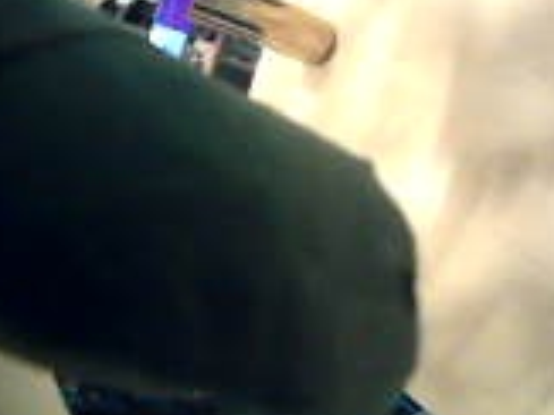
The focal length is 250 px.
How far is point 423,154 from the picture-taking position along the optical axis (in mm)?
283

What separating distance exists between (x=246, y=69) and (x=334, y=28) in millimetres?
2099

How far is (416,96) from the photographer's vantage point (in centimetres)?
28.0

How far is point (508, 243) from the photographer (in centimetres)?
20.6

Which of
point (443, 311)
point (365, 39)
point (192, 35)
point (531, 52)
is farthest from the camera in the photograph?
point (192, 35)

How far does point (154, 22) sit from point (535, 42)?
7.561 ft

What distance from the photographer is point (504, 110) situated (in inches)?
7.46

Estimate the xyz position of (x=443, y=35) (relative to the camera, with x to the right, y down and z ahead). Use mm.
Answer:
(215, -197, 228)

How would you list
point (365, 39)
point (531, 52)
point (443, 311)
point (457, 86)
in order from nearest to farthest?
point (531, 52) < point (457, 86) < point (443, 311) < point (365, 39)

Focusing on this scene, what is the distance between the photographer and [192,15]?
0.318m

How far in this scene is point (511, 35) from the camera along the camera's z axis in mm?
159

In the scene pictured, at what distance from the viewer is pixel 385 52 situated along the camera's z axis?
1.022 ft

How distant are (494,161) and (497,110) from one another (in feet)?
0.179

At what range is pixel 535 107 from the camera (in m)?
0.161

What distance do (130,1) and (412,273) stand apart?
12.123 feet

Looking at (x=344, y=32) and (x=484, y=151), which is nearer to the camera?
(x=484, y=151)

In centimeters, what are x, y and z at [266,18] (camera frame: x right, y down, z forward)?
(-2.4, -30.0, 33.7)

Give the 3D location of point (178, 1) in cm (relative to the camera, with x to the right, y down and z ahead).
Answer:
(-82.6, -146.5, 144.3)

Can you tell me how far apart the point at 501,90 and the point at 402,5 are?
0.212 metres

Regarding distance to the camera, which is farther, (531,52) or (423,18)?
(423,18)

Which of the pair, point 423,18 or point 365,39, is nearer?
point 423,18

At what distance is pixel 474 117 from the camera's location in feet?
0.723

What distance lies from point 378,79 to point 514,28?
206 mm
